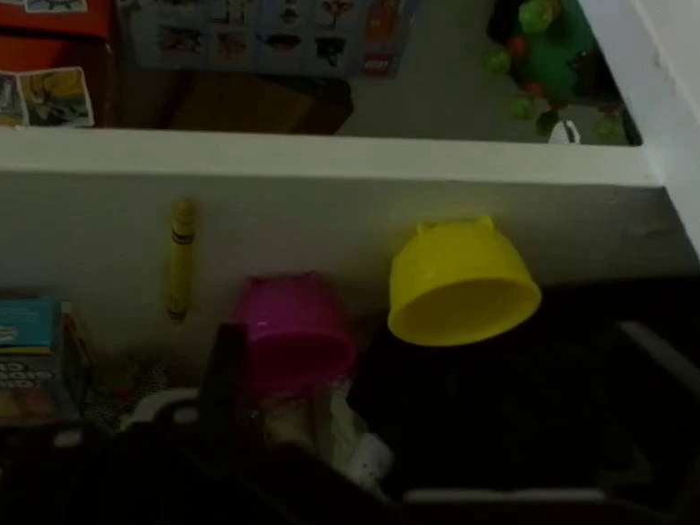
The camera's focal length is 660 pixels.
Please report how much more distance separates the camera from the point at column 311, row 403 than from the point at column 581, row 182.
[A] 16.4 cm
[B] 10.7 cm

B

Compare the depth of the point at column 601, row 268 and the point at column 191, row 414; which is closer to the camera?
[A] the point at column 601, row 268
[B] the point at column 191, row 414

B

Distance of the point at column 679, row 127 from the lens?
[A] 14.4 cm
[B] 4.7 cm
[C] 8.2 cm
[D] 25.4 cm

D

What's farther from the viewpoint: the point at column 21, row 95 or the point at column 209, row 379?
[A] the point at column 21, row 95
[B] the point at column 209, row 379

A

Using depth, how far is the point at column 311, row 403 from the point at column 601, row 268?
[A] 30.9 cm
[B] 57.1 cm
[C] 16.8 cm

C

